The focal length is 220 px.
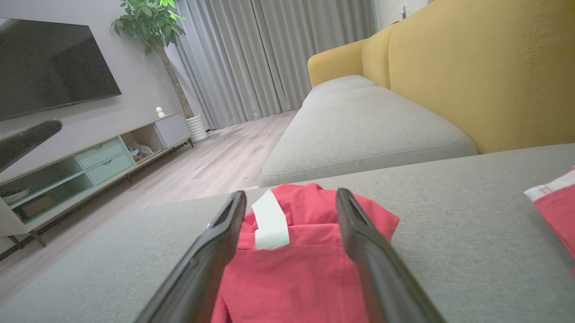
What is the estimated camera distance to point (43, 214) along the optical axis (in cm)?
153.6

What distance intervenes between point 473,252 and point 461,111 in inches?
21.50

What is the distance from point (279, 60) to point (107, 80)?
2219mm

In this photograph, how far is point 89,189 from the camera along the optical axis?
5.947 feet

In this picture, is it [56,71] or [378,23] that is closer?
[56,71]

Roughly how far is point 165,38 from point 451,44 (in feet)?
11.19

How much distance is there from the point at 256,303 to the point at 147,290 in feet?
0.60

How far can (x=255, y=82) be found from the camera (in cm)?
357.5

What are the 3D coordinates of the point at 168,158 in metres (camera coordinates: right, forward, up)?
(-1.556, 2.875, 0.276)

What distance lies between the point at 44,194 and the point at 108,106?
111.9 centimetres

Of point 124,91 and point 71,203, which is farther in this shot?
point 124,91

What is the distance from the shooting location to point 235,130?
11.150 ft

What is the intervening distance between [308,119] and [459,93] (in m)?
0.52

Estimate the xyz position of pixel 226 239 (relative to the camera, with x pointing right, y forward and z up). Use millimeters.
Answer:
(-23, 82, -22)

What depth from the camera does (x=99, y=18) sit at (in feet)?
7.56

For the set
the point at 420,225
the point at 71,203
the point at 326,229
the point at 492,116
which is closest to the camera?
the point at 326,229

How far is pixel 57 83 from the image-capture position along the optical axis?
5.933ft

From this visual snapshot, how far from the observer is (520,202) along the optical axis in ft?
0.74

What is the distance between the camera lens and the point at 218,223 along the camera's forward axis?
8.9 centimetres

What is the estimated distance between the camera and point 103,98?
7.216 ft

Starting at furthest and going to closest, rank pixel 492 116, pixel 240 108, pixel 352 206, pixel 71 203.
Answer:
pixel 240 108 → pixel 71 203 → pixel 492 116 → pixel 352 206

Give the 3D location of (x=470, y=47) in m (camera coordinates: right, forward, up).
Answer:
(0.430, 0.504, 0.313)

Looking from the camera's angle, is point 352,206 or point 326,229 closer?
point 352,206
